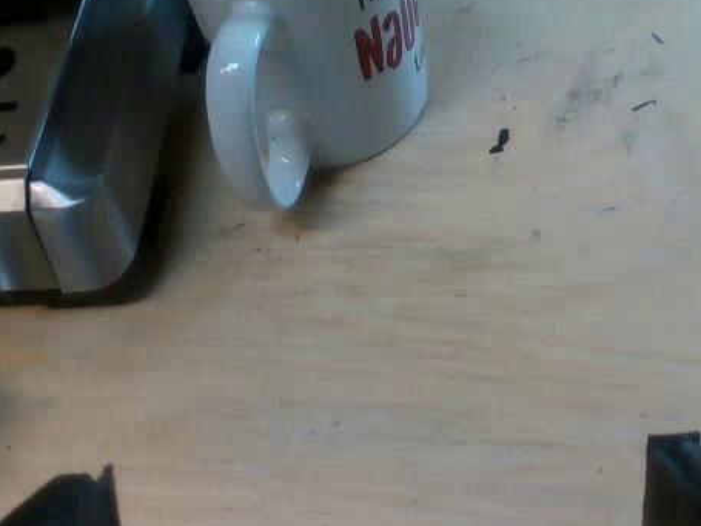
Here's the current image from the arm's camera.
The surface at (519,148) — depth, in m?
0.360
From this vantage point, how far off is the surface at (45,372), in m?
0.339
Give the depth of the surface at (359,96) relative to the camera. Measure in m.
0.346
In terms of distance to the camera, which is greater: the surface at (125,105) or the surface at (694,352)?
surface at (125,105)
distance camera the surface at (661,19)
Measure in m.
0.387
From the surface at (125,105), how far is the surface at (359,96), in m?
0.084
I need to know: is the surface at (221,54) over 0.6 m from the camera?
No.
